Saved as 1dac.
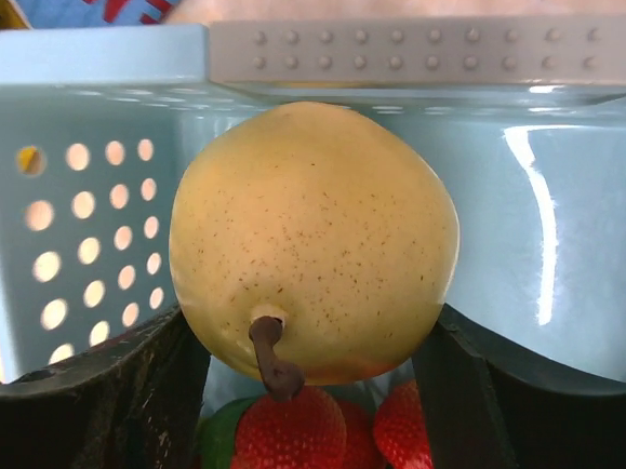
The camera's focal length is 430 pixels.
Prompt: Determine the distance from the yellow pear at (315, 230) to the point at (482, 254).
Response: I get 9.8 cm.

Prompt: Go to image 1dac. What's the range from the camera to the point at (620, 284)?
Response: Depth: 15.1 cm.

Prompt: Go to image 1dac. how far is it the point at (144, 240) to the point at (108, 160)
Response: About 3.4 cm.

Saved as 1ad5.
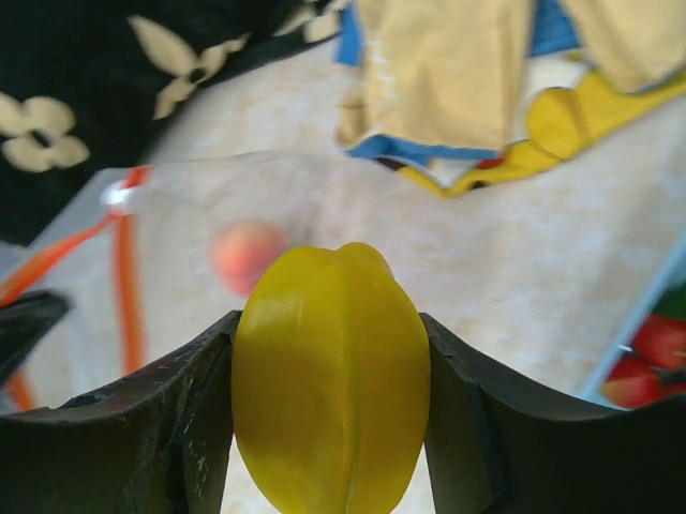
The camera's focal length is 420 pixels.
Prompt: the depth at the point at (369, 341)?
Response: Approximately 10.3 cm.

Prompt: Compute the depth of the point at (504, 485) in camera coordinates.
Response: I'd estimate 7.0 cm.

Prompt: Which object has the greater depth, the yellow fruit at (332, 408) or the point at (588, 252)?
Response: The point at (588, 252) lies farther out.

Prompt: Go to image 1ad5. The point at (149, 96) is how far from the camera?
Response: Estimated at 48.4 cm.

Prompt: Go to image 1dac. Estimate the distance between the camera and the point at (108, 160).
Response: It's about 13.9 cm away.

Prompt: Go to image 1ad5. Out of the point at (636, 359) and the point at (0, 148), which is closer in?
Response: It's the point at (636, 359).

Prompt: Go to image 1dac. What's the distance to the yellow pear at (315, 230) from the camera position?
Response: Around 8.7 cm.

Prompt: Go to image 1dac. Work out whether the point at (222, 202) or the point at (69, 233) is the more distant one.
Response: I think the point at (69, 233).

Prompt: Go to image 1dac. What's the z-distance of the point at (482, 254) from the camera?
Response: It's 16.0 cm away.

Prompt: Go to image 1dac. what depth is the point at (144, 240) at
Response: It's about 16.1 cm away.

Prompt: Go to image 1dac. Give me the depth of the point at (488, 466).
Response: Depth: 7.6 cm.

